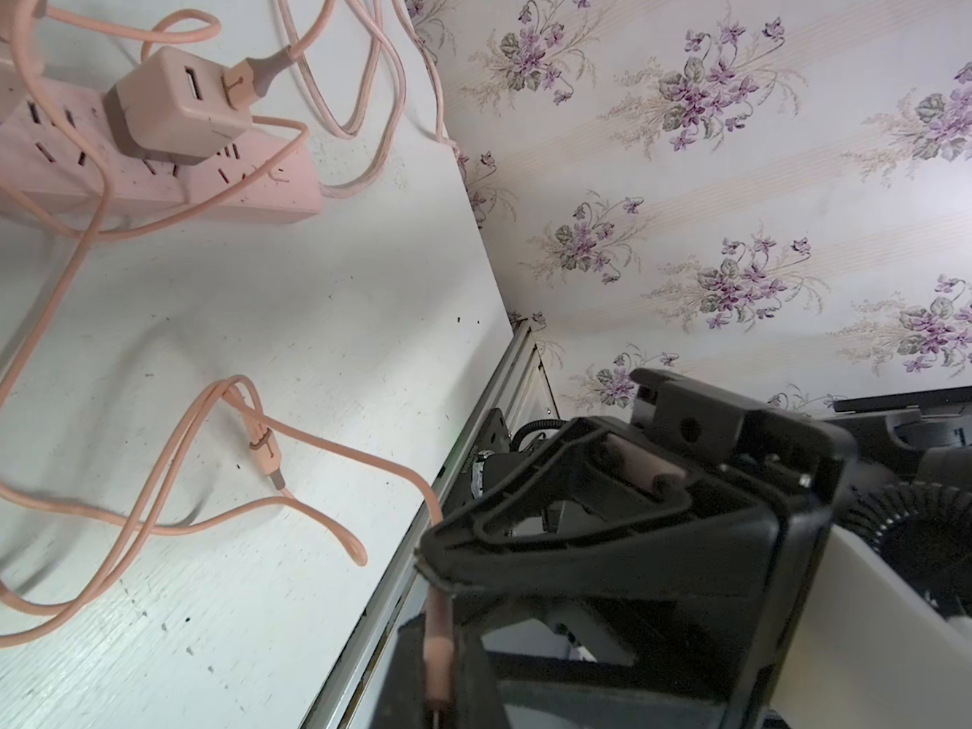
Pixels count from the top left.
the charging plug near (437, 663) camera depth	8 centimetres
